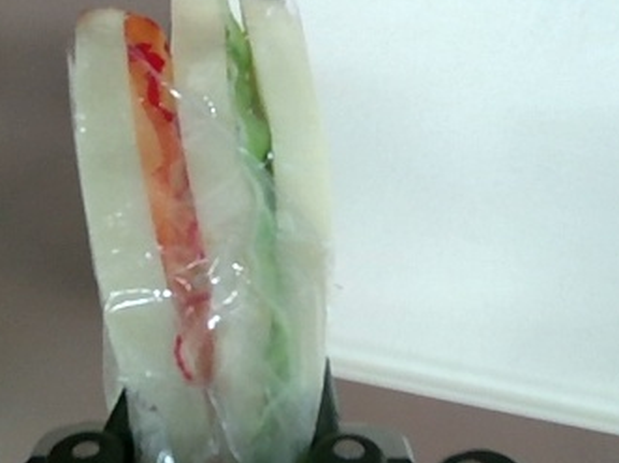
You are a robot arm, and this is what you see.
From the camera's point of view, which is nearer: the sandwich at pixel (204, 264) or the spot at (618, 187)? the sandwich at pixel (204, 264)
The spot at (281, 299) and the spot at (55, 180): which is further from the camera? the spot at (55, 180)
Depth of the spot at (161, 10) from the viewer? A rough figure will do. 15 inches
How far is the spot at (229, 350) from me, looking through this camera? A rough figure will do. 5 inches
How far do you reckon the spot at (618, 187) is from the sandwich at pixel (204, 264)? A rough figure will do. 13 inches
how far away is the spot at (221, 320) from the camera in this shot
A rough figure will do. 5 inches
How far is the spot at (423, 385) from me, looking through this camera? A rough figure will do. 18 inches
